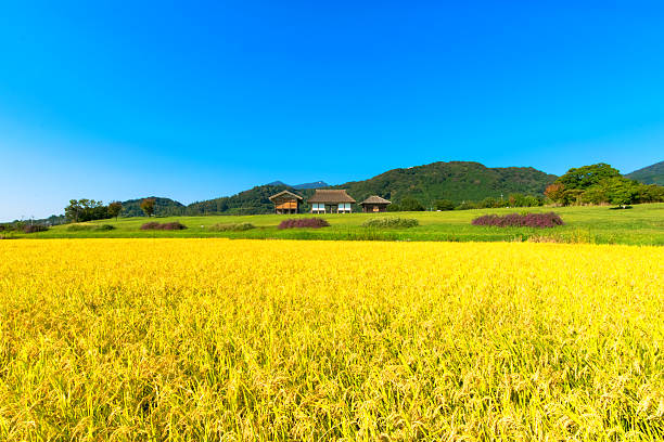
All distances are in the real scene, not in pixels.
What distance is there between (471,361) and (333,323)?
145 cm

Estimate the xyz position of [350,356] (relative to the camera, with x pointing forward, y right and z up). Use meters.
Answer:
(2.03, 0.15, -1.04)

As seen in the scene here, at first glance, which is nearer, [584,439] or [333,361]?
[584,439]

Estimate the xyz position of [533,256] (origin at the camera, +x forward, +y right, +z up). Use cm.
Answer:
(880, 667, -117)

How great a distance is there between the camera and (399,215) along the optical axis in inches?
1777

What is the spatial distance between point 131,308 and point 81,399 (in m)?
2.56

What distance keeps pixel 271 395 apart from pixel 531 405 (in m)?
1.52

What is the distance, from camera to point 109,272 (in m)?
6.50

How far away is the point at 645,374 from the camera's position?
188cm

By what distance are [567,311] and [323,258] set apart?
662cm

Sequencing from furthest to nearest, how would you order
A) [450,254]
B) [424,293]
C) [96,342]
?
1. [450,254]
2. [424,293]
3. [96,342]

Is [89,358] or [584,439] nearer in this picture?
[584,439]

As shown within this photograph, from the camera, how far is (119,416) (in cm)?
150

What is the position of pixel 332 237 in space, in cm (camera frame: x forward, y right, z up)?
(2136, 4, -135)

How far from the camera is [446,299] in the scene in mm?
3885

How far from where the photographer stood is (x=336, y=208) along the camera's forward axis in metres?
69.6

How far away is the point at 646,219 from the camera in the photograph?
2469 centimetres

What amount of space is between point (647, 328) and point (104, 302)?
6807 mm

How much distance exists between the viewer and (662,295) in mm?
3926

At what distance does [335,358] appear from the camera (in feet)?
7.22

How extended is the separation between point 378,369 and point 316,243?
14465mm

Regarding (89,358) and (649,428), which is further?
(89,358)

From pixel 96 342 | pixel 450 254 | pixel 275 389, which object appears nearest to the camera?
pixel 275 389
